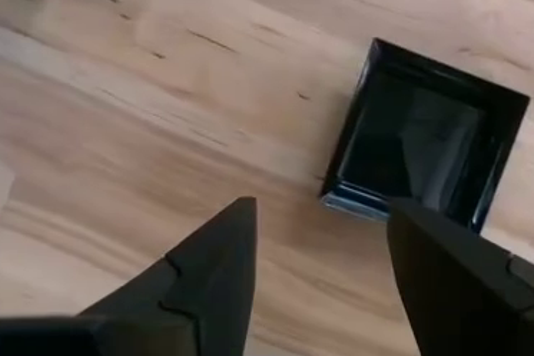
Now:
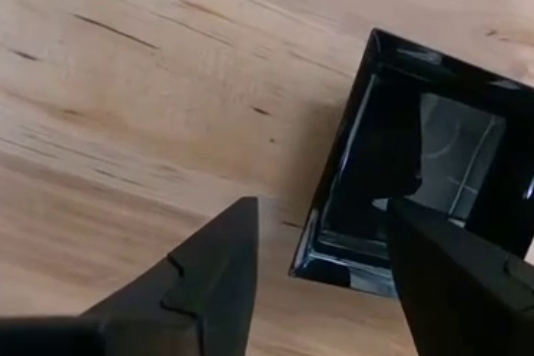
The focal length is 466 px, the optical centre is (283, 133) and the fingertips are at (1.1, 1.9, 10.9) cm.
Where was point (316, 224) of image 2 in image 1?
[335, 177]
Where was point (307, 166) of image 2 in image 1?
[329, 137]
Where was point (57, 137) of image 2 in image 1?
[172, 108]
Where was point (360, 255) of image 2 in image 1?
[367, 200]
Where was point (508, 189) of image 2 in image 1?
[475, 161]
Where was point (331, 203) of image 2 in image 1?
[346, 160]
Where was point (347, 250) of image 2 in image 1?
[359, 195]
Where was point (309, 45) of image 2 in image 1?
[336, 54]
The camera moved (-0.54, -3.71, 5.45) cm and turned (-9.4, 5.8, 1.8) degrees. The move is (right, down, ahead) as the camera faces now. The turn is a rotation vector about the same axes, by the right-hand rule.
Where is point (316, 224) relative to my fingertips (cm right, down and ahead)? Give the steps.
Same point in image 1: (335, 177)
Lens distortion: small
With the camera's turn undone = (335, 177) rotated by (9.4, -5.8, -1.8) degrees = (288, 99)
Disparity in y = 99 - 224 = -125 px
Pixels from centre = 99 - 133 = -34 px
Depth = (focal length · move down - pixels from centre · move ahead) / disparity = (466 · (-3.71) - (-34) · 5.45) / (-125) = (-1728.86 - (-185.3)) / (-125) = -1543.56 / (-125) = 12.3 cm
Right of the camera = (x - centre x) · depth / focal length = (316 - 283) · 12.3 / 466 = 0.9 cm
Down from the camera = (y - centre y) · depth / focal length = (224 - 133) · 12.3 / 466 = 2.4 cm
From the fingertips = (right, down, depth) - fingertips = (0.9, 2.4, 12.3) - (1.1, 1.9, 10.9) = (-0.2, 0.5, 1.4) cm
Between the fingers? maybe
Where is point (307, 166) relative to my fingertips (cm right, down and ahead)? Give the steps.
Same point in image 1: (329, 137)
Lens distortion: small
With the camera's turn undone = (329, 137) rotated by (9.4, -5.8, -1.8) degrees = (281, 59)
Disparity in y = 59 - 166 = -107 px
Pixels from centre = 59 - 133 = -74 px
Depth = (focal length · move down - pixels from centre · move ahead) / disparity = (466 · (-3.71) - (-74) · 5.45) / (-107) = (-1728.86 - (-403.3)) / (-107) = -1325.56 / (-107) = 12.4 cm
Right of the camera = (x - centre x) · depth / focal length = (307 - 283) · 12.4 / 466 = 0.6 cm
Down from the camera = (y - centre y) · depth / focal length = (166 - 133) · 12.4 / 466 = 0.9 cm
From the fingertips = (right, down, depth) - fingertips = (0.6, 0.9, 12.4) - (1.1, 1.9, 10.9) = (-0.5, -1.0, 1.5) cm
Between the fingers? no
